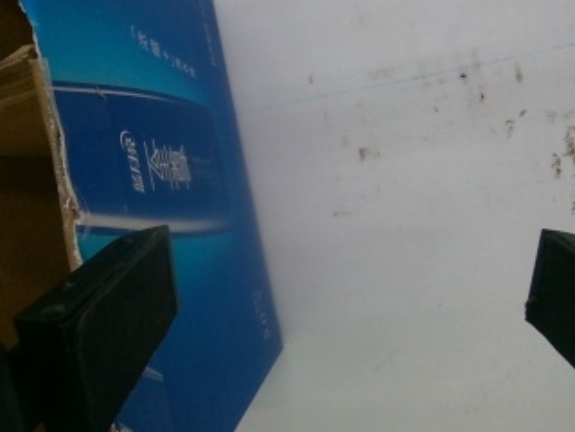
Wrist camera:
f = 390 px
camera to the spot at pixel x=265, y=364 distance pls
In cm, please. 23cm.
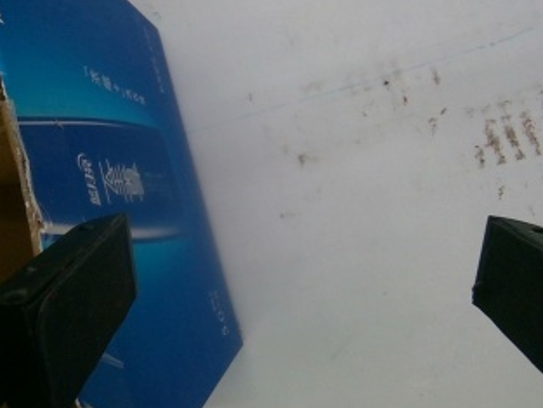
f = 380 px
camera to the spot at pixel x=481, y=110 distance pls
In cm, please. 25cm.
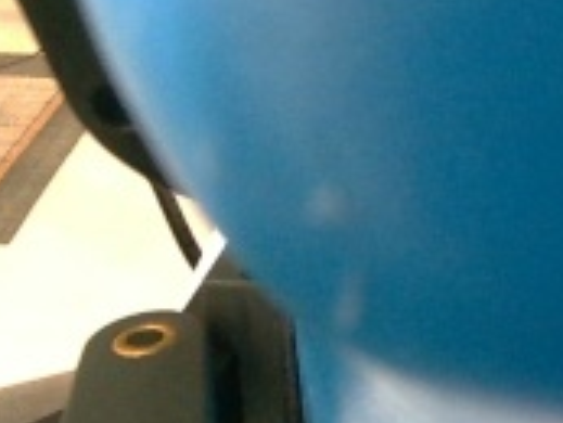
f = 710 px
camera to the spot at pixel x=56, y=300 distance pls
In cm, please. 153cm.
